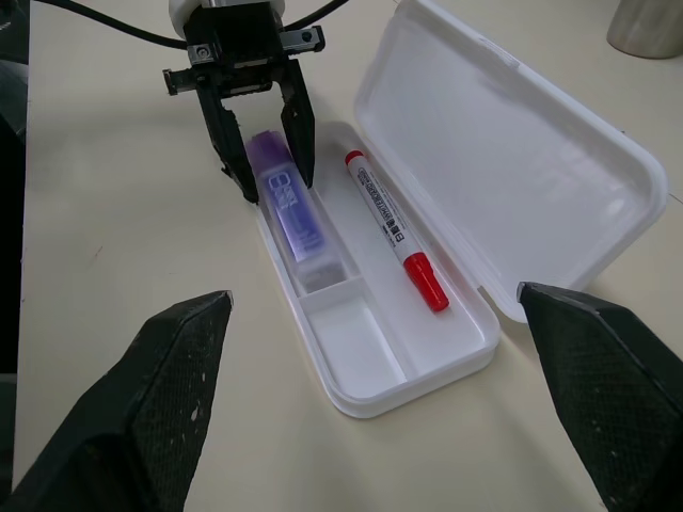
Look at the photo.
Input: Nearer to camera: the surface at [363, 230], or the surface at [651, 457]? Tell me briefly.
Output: Should be the surface at [651, 457].
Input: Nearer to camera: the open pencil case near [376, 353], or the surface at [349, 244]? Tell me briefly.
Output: Should be the open pencil case near [376, 353].
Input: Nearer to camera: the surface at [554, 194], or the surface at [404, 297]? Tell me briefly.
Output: Should be the surface at [554, 194].
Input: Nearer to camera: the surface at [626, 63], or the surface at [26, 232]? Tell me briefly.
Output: Should be the surface at [26, 232].
